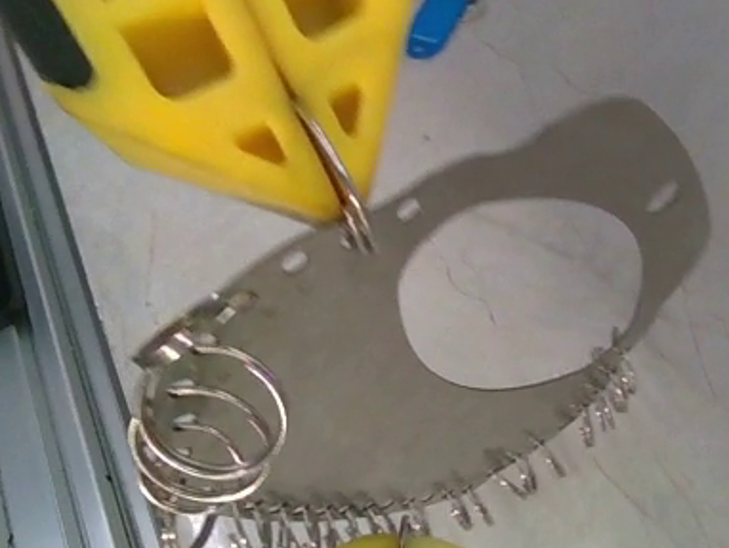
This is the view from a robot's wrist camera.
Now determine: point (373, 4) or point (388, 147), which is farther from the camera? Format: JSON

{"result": "point (388, 147)"}

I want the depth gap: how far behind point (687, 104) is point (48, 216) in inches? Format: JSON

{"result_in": 2.6}

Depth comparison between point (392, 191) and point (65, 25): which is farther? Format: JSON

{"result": "point (392, 191)"}

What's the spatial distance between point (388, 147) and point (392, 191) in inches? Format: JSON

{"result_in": 1.0}

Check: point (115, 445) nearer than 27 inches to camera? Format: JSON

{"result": true}

